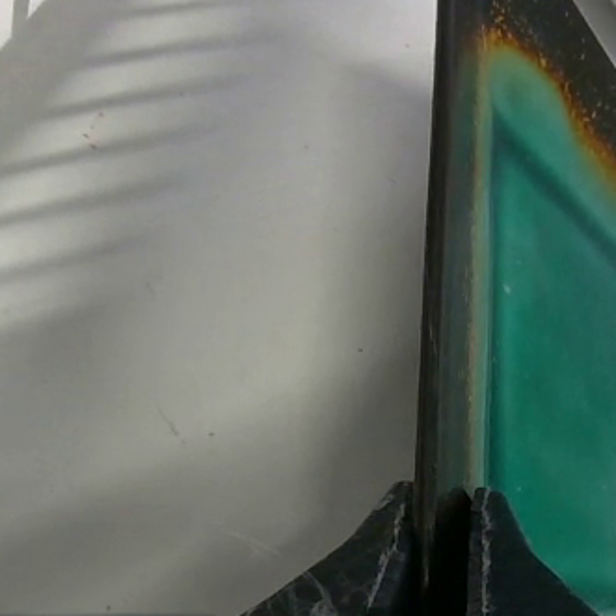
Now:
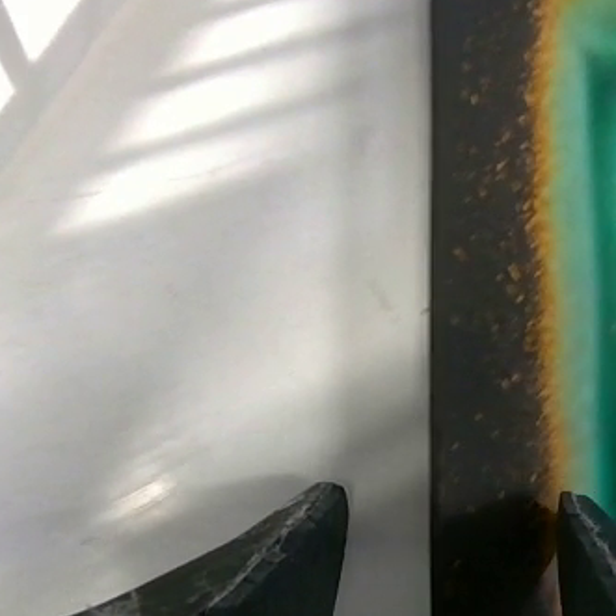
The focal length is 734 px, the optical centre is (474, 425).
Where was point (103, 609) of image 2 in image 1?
on the gripper
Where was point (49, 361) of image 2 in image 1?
out of view
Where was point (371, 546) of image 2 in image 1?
out of view
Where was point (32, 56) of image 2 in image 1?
out of view
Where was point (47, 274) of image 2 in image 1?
out of view
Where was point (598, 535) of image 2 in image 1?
on the gripper
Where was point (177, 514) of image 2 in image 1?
out of view
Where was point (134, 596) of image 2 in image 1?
on the gripper
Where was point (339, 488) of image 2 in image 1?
on the gripper
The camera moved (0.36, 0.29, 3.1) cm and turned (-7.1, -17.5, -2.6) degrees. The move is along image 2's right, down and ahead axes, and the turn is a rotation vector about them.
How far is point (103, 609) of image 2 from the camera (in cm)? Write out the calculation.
In image 1: it moves with the camera, so can't triangulate
Depth by eye ~ 8.4 cm
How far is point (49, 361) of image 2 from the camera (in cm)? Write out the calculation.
In image 1: out of view, so can't triangulate
Depth by eye ~ 14.1 cm
